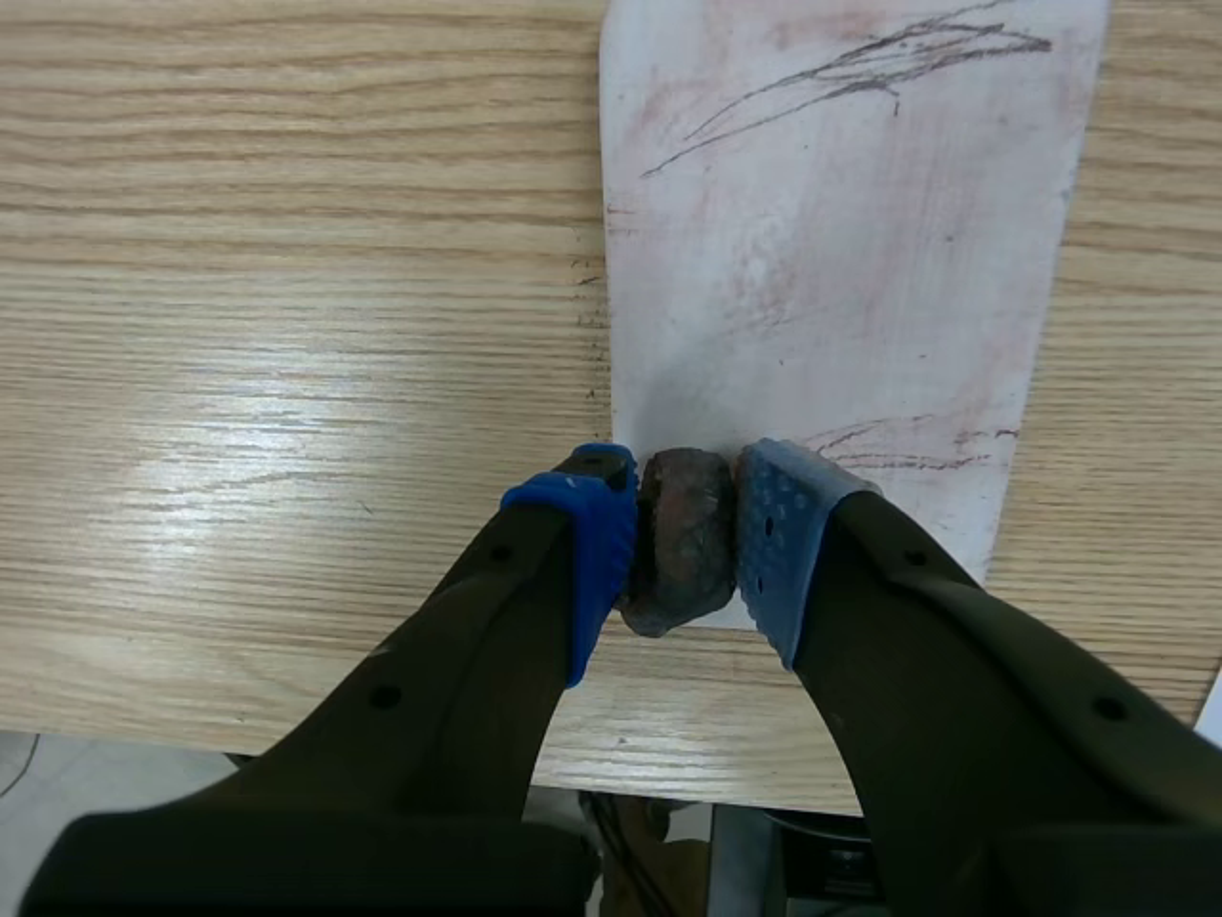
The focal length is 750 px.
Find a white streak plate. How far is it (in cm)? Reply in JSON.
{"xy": [841, 251], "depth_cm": 9.7}
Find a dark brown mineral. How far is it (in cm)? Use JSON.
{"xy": [682, 558], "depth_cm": 12.8}
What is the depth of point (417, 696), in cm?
7.8
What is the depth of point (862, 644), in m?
0.102
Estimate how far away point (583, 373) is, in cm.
12.4
